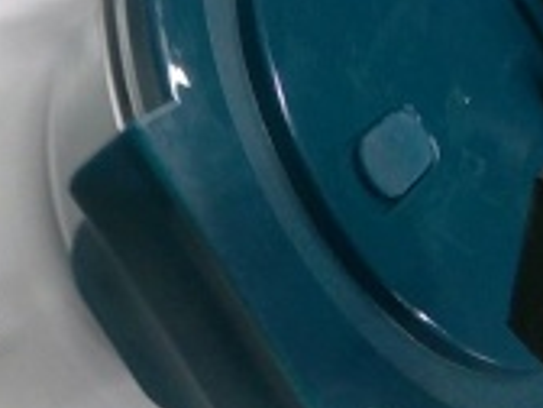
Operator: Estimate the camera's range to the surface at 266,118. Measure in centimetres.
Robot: 11.1
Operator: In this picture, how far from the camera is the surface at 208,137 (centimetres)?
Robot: 9.7
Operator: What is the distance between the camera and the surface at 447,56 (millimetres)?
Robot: 153
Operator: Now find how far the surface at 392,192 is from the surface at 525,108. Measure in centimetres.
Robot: 6.6
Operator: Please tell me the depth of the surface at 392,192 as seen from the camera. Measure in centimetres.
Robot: 12.0
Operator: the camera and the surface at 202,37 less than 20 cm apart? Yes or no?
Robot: Yes
